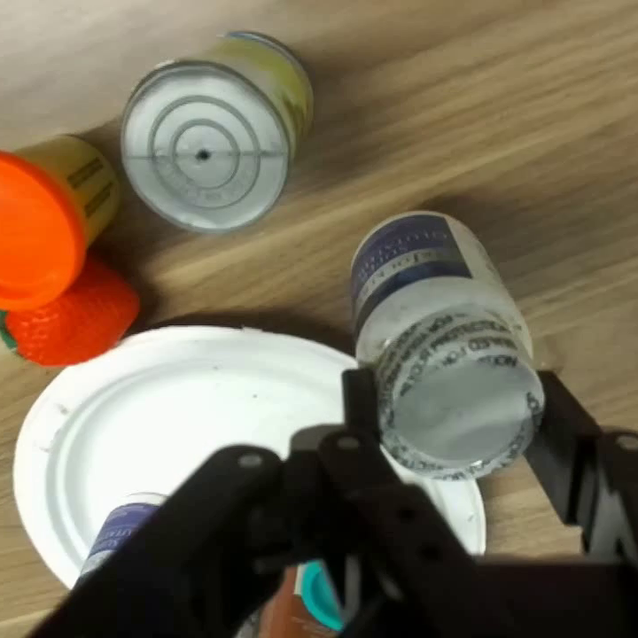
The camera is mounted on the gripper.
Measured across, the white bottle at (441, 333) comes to 4.0 centimetres.
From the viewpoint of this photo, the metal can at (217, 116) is 16.6 centimetres away.
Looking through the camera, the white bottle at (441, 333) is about 15.5 centimetres away.
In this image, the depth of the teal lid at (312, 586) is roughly 26.7 centimetres.
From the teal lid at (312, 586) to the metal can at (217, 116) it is 19.1 centimetres.
